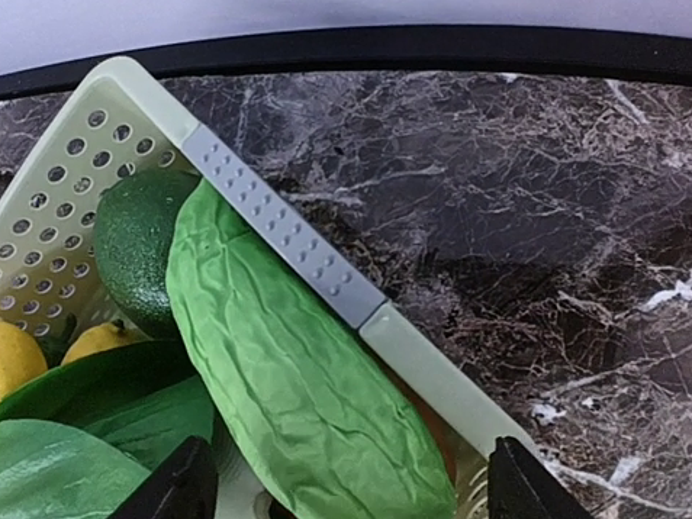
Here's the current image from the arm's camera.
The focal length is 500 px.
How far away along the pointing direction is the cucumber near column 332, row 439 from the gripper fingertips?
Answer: Looks like 0.5 cm.
